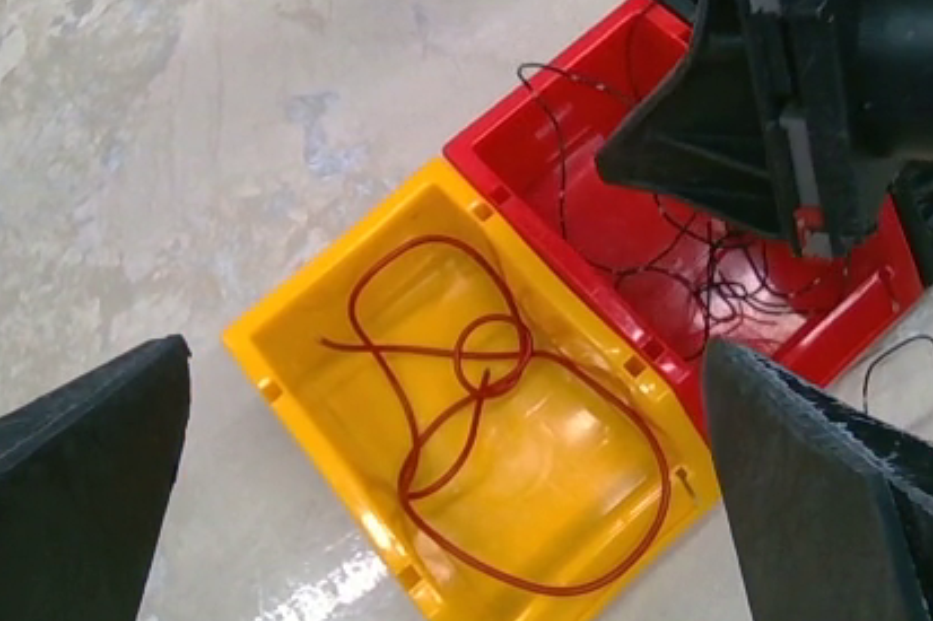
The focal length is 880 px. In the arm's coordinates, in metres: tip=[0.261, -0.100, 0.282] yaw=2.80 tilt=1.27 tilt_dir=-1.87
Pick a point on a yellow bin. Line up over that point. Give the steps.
Yellow bin: at (554, 495)
Going straight down, the gripper lands at: (541, 514)
Error right in the image: about 0.007 m
Error up in the image: about 0.008 m
Image right, in the arm's axes = (cos(yaw), sin(yaw)) = (cos(2.80), sin(2.80)) = (-0.942, 0.335)
Image up, in the arm's axes = (-sin(yaw), cos(yaw)) = (-0.335, -0.942)
Move = error right * image right + error up * image up = 0.007 * (-0.942, 0.335) + 0.008 * (-0.335, -0.942) = (-0.009, -0.005) m
New position = tip + move = (0.261, -0.100) + (-0.009, -0.005) = (0.252, -0.105) m
Length of the move = sqrt((-0.009)^2 + (-0.005)^2) = 0.010 m
Lined up before the move (within 0.02 m)? 0.010 < 0.02, so yes
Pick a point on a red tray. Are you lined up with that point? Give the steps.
Red tray: at (635, 50)
Going straight down, the gripper lands at: (541, 514)
Error right in the image: about 0.055 m
Error up in the image: about 0.202 m
Image right, in the arm's axes = (cos(yaw), sin(yaw)) = (cos(2.80), sin(2.80)) = (-0.942, 0.335)
Image up, in the arm's axes = (-sin(yaw), cos(yaw)) = (-0.335, -0.942)
Move = error right * image right + error up * image up = 0.055 * (-0.942, 0.335) + 0.202 * (-0.335, -0.942) = (-0.119, -0.172) m
New position = tip + move = (0.261, -0.100) + (-0.119, -0.172) = (0.142, -0.272) m
Length of the move = sqrt((-0.119)^2 + (-0.172)^2) = 0.209 m
Lined up (within 0.02 m)? 0.209 >= 0.02, so no
